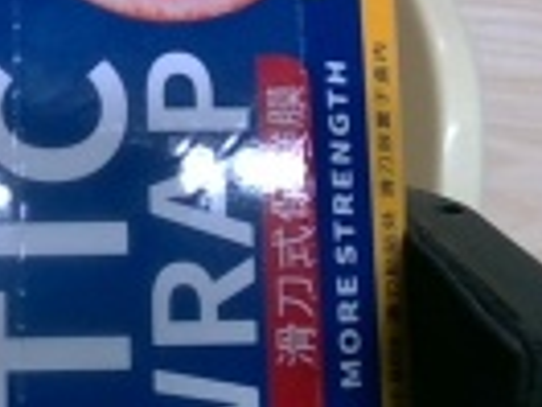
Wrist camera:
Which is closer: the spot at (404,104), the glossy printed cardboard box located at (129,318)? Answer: The glossy printed cardboard box located at (129,318)
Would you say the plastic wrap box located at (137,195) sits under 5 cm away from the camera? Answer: No
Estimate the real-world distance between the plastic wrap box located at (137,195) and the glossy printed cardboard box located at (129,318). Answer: Approx. 1.2 cm
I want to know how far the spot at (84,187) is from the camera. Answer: Approx. 8.6 cm
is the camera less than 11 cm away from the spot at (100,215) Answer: Yes
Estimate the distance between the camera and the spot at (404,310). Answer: Approx. 9.5 cm
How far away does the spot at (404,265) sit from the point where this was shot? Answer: Approx. 9.5 cm
